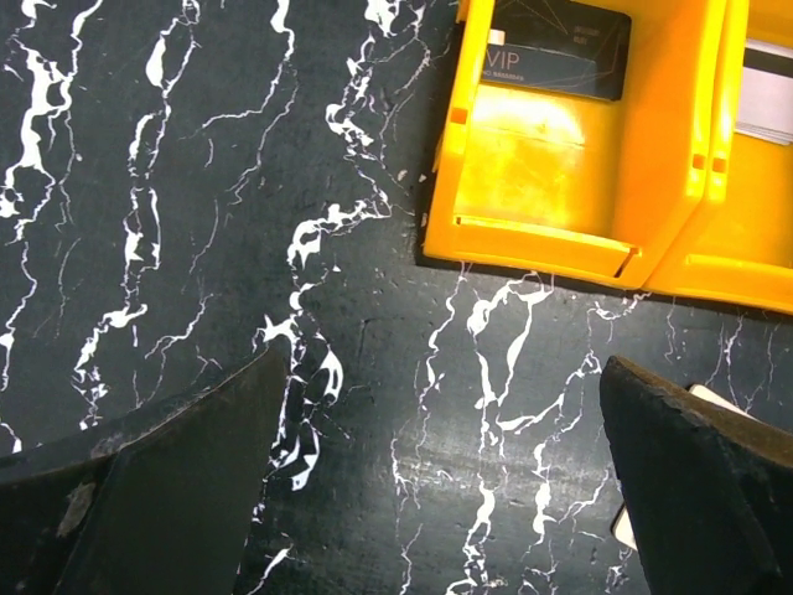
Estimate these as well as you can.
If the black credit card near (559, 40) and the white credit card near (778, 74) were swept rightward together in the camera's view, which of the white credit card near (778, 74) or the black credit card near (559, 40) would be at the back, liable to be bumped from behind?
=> the black credit card
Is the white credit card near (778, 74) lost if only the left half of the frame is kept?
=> yes
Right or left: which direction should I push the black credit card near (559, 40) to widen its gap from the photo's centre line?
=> right
